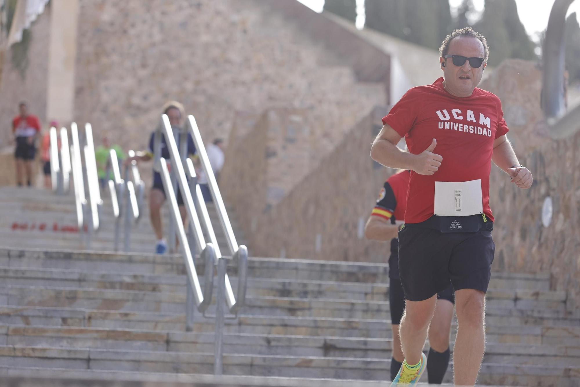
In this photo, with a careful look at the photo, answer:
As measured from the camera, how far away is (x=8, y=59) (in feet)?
159

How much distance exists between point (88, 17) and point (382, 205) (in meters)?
32.4

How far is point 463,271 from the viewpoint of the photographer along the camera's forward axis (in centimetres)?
636

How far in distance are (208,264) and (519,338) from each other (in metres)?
2.11

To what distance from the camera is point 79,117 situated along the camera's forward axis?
40.2m

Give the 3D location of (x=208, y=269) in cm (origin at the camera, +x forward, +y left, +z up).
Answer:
(879, 38, -36)

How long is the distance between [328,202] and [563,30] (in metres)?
14.1

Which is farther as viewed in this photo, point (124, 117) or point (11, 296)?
point (124, 117)

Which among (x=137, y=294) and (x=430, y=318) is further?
(x=137, y=294)

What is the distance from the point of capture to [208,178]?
10.1m

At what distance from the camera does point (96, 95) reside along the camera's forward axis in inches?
1576

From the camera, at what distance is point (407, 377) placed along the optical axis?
6758mm

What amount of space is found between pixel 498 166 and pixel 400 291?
107cm

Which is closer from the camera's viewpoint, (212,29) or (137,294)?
(137,294)

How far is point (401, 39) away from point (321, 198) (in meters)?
40.8

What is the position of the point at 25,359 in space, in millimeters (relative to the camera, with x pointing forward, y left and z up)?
(8898, 1253, -787)

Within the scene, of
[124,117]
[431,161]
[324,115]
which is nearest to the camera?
[431,161]

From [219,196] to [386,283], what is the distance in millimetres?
2568

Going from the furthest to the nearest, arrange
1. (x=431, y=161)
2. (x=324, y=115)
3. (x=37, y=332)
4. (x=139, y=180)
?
(x=324, y=115) > (x=139, y=180) > (x=37, y=332) > (x=431, y=161)

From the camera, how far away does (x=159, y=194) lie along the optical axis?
14984 mm

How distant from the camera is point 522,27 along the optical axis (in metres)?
60.3

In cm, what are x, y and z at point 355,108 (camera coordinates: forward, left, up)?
(3478, -122, 158)

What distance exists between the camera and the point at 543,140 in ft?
46.5
